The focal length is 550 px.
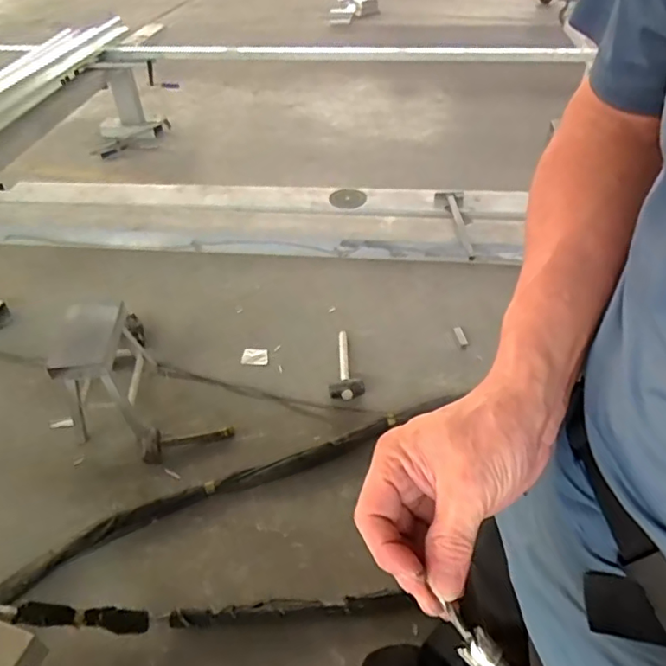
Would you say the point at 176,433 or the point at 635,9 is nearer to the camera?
the point at 635,9

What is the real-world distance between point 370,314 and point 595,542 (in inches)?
63.20

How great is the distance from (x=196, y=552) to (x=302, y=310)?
86.9 cm

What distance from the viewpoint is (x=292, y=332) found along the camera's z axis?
1894 millimetres

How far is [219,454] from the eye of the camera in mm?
1555

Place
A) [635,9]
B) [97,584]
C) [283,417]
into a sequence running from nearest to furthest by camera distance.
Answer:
[635,9], [97,584], [283,417]

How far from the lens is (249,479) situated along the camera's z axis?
1.490 metres

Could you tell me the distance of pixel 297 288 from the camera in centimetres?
194.3

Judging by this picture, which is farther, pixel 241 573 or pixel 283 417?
pixel 283 417

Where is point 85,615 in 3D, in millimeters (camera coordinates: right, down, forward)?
(-524, 597, 1158)

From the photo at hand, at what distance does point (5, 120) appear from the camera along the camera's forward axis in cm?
239.5

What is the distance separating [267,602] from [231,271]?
42.72 inches

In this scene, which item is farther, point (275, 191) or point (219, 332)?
point (219, 332)

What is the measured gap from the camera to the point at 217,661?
1.164 meters

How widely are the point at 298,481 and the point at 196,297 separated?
2.471 ft

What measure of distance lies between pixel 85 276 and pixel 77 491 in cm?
68.7

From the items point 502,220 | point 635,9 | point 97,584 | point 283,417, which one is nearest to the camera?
point 635,9

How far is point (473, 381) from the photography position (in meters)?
1.728

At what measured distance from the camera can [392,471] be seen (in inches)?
11.81

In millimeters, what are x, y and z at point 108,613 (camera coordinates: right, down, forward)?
(-483, 603, 1178)

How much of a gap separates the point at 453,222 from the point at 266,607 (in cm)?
105.8

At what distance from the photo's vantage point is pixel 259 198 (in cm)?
158.9

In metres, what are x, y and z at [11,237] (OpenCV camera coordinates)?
(-0.927, -0.276, 1.580)
